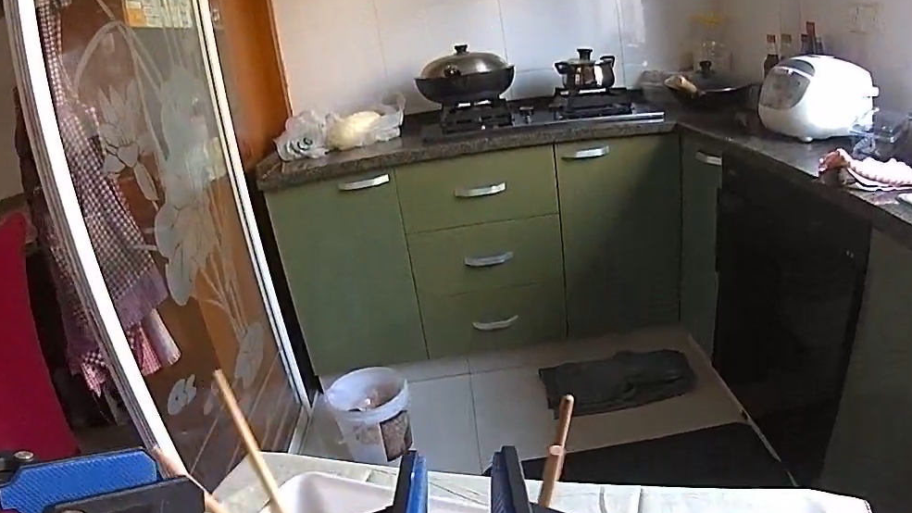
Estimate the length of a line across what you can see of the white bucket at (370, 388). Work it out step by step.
Real span: about 20.6 cm
Edges: (334, 418), (408, 413)
Apparent span = sqrt((408 - 334)^2 + (418 - 413)^2) = 74 px
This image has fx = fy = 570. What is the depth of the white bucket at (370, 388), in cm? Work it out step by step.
Distance from the camera = focal length * real span / apparent span = 570 * 20.6 / 74 = 158.7 cm
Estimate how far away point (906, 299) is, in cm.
70.8
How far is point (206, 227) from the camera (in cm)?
129.0
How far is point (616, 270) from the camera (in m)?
1.781
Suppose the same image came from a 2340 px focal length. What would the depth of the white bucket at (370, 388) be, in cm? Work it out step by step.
Distance from the camera = focal length * real span / apparent span = 2340 * 20.6 / 74 = 651.4 cm
